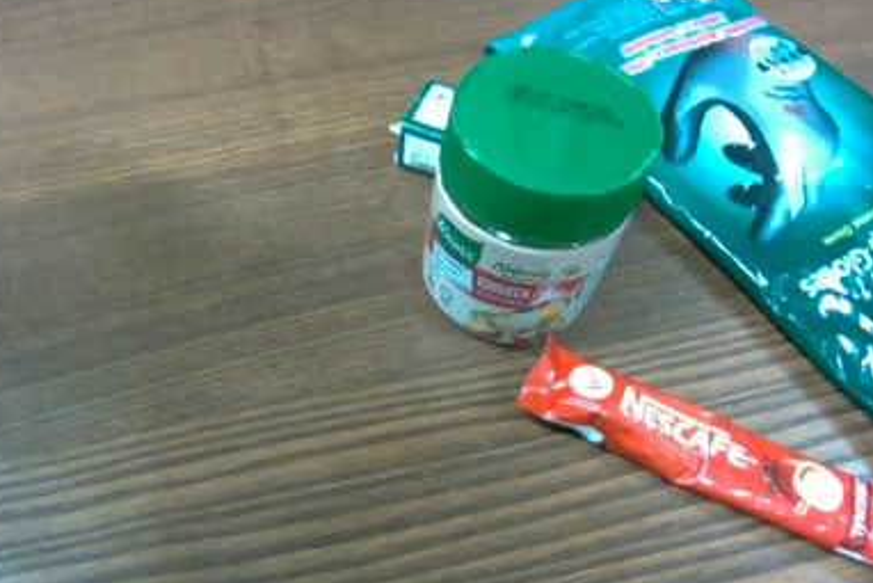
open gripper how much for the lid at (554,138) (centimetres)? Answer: 6.1 centimeters.
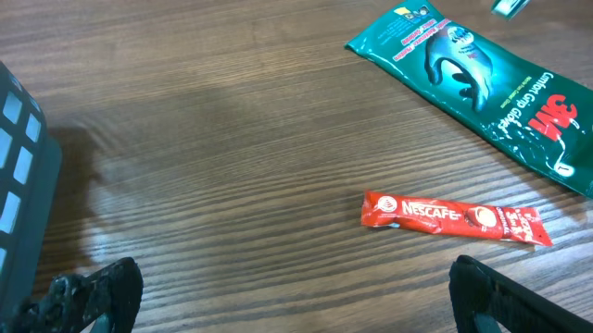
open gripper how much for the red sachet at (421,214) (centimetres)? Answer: 2.7 centimeters.
